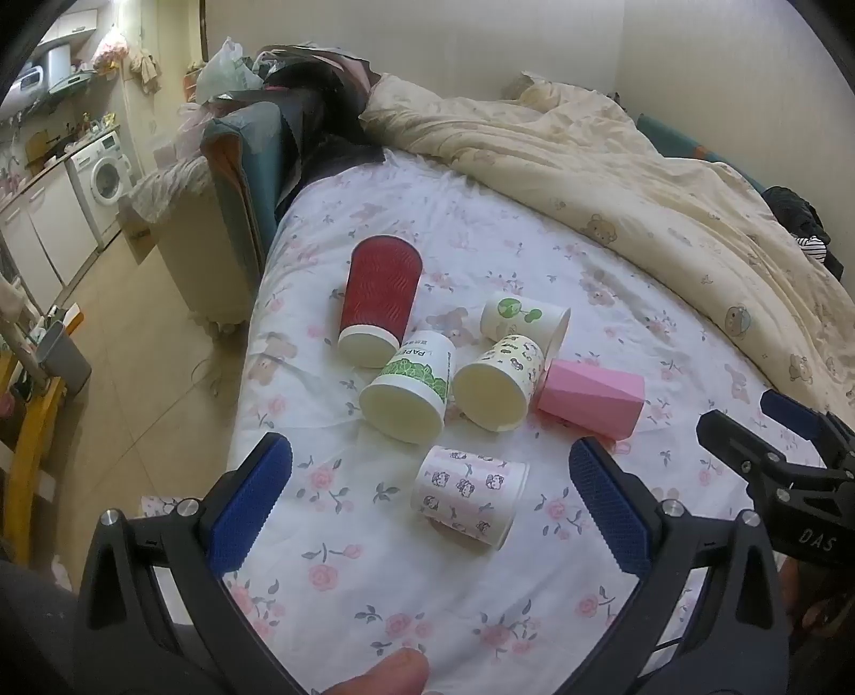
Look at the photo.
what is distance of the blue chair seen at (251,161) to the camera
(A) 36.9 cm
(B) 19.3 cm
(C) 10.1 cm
(A)
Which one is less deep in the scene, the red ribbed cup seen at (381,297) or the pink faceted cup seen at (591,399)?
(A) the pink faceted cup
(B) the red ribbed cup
(A)
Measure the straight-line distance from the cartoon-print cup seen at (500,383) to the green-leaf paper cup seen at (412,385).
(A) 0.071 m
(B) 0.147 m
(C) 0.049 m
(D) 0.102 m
(A)
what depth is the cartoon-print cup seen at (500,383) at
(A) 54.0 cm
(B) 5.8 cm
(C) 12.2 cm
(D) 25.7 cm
(D)
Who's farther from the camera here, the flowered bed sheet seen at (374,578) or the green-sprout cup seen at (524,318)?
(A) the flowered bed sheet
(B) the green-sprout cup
(B)
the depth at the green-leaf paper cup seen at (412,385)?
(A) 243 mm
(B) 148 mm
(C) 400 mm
(A)
